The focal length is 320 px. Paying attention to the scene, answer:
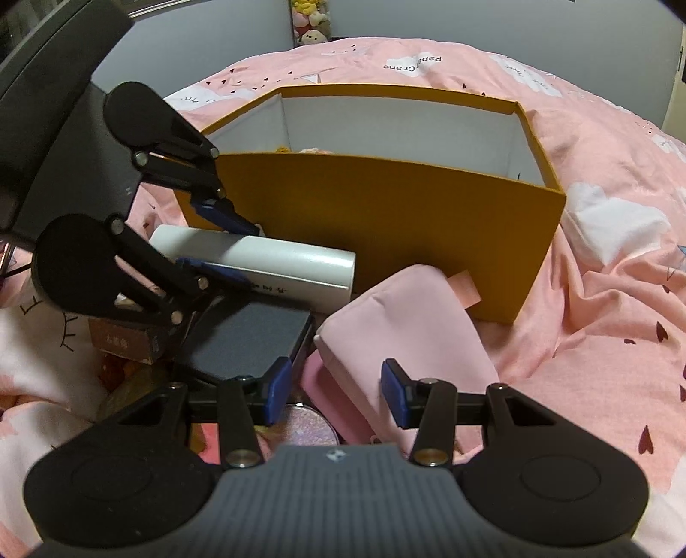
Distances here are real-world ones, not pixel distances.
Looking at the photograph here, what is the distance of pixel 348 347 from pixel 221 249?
4.11 inches

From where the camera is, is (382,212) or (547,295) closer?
(382,212)

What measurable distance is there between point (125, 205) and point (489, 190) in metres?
0.19

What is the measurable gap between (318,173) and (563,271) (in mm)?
232

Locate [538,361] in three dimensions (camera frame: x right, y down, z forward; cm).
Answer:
(14.9, 5.5, 20.1)

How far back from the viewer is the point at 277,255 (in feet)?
0.66

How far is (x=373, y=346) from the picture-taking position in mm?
179

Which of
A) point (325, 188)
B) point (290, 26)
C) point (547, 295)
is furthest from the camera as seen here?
point (290, 26)

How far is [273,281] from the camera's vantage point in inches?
7.94

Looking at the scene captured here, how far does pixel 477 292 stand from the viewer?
0.19 meters

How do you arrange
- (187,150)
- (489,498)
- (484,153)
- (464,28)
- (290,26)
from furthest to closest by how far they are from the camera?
(290,26) → (464,28) → (484,153) → (187,150) → (489,498)

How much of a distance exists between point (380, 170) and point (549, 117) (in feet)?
1.17

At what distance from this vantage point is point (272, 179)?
0.20 m

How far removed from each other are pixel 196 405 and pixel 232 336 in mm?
110

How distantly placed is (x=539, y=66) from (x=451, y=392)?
213.6 centimetres

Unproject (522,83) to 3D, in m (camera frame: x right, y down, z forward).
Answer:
(0.477, -0.531, 0.604)

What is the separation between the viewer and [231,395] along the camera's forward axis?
0.280 feet

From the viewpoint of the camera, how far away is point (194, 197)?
7.04 inches

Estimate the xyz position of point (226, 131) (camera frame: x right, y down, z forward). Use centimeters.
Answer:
(-11.3, -15.9, 28.4)

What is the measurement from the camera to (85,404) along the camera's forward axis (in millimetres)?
155

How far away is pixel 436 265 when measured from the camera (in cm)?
20.6

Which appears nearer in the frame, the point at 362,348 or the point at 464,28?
the point at 362,348

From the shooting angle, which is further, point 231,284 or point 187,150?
point 231,284
